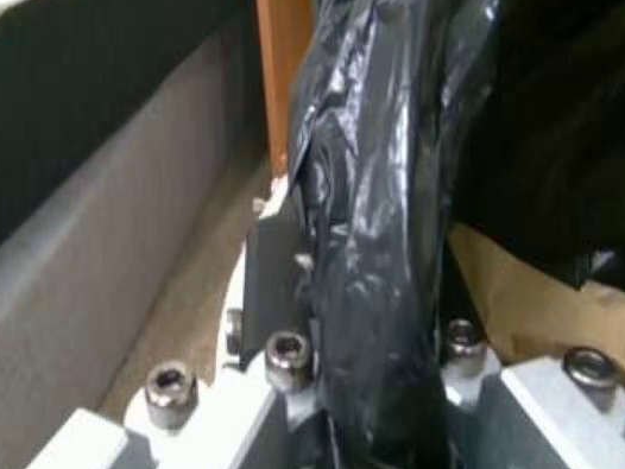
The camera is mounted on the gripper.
How much distance separates the camera from the spot at pixel (46,196)? Reply in plain English.
Answer: Roughly 43.0cm.
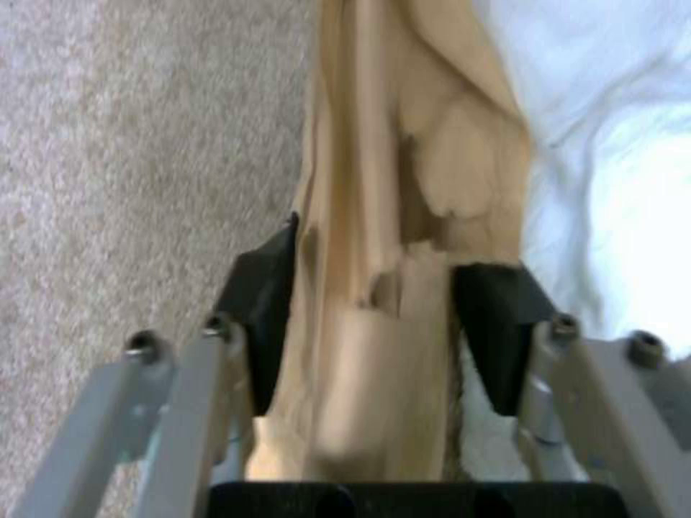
How much distance separates the camera from the spot at pixel (91,150)? Reply in plain English.
Answer: Roughly 20.4cm.
